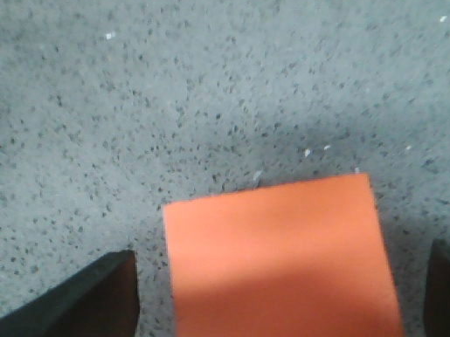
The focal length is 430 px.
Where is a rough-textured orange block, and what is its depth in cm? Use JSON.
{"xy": [286, 302], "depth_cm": 11.1}
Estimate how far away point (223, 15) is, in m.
0.21
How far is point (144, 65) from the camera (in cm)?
19.6
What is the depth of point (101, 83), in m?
0.19
